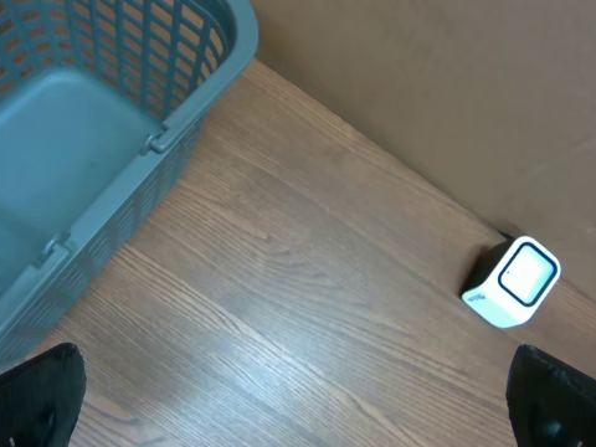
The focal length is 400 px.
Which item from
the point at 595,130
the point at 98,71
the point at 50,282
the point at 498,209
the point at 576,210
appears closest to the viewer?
the point at 50,282

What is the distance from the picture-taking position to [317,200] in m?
0.63

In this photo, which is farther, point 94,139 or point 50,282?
point 94,139

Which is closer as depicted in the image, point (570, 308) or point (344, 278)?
point (344, 278)

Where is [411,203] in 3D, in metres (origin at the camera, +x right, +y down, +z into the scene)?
(0.192, -0.035, 0.684)

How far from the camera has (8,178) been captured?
19.47 inches

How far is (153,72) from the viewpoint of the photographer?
0.47m

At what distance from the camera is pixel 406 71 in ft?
1.89

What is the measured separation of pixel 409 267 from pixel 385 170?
168 mm

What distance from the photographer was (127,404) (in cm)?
46.8

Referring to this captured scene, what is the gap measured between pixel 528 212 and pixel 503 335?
20.4cm

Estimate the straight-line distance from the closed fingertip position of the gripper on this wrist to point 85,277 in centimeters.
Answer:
38.0

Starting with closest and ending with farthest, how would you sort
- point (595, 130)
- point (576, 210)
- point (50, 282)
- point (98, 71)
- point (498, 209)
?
1. point (50, 282)
2. point (595, 130)
3. point (98, 71)
4. point (576, 210)
5. point (498, 209)

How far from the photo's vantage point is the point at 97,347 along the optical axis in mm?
476

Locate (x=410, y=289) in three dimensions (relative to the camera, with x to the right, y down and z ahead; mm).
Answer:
(175, 104, 631)

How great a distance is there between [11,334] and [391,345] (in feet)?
1.54

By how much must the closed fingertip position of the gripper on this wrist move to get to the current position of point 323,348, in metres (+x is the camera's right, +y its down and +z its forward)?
(0.038, 0.139, 0.464)

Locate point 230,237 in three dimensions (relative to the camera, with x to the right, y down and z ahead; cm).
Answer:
(-9.6, 2.0, 56.9)

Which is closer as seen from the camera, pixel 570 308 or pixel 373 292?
pixel 373 292

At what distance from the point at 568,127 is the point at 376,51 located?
26.9 cm

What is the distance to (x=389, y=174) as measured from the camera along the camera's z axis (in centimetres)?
68.8

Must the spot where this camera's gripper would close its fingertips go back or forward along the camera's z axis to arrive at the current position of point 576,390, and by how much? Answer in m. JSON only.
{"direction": "back", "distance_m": 0.027}

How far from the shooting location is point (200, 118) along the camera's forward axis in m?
0.31

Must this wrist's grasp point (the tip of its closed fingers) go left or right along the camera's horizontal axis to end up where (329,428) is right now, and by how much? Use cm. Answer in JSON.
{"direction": "right", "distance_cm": 4.4}

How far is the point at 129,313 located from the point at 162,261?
7.6 cm

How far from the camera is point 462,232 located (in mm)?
698

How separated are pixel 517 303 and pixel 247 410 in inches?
16.63
